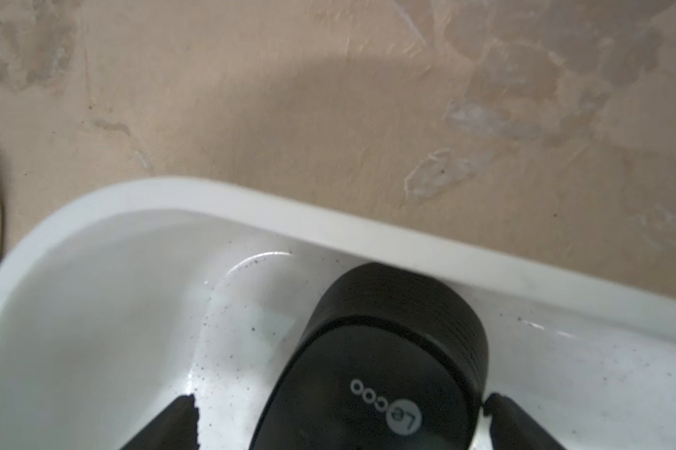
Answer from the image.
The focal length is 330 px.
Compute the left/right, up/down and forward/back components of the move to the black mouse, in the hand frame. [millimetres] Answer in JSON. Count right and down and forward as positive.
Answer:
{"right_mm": 7, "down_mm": -7, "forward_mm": -5}
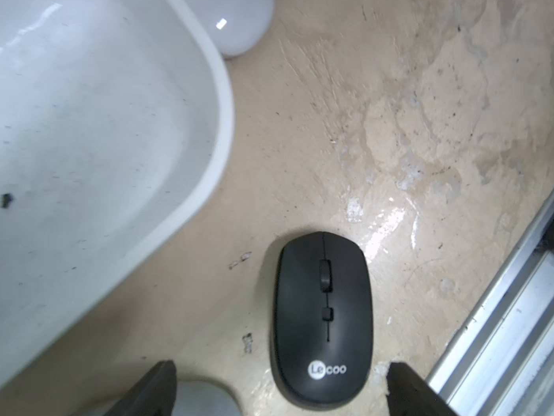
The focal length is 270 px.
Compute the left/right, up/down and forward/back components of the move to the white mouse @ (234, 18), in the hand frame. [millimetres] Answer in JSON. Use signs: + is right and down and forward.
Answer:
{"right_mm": -24, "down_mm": -113, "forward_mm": 94}
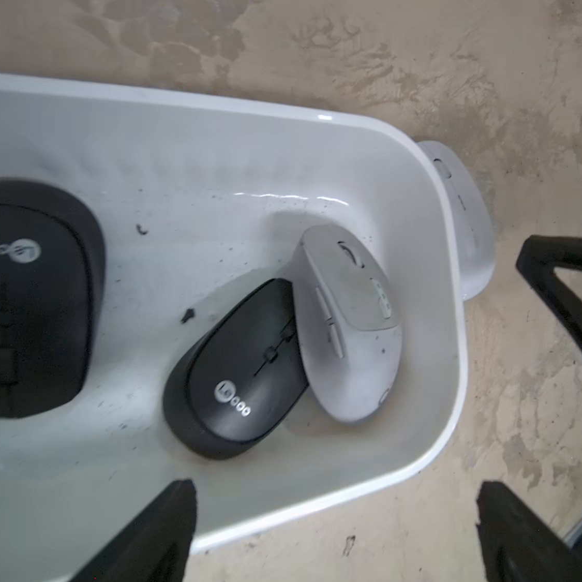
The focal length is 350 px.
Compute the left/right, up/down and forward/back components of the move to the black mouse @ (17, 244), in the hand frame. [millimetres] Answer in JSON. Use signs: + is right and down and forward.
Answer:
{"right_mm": -128, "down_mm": -45, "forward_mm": 70}
